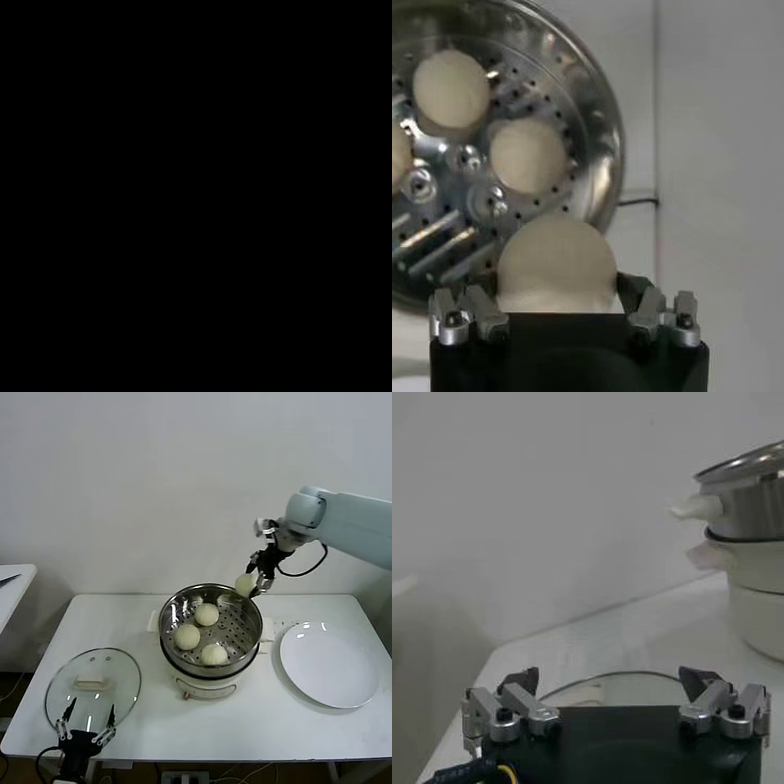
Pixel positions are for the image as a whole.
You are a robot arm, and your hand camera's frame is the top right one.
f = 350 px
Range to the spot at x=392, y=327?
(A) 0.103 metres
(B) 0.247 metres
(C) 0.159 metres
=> (B)
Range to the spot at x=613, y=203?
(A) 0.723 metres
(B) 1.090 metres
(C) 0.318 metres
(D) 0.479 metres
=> (C)
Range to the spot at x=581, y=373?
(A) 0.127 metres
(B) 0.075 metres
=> (A)
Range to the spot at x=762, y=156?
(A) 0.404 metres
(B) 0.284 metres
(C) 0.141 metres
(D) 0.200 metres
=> (A)
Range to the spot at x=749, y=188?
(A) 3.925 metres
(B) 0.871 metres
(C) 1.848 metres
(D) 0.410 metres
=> (D)
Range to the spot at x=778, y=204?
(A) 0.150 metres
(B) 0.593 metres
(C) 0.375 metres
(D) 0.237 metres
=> (C)
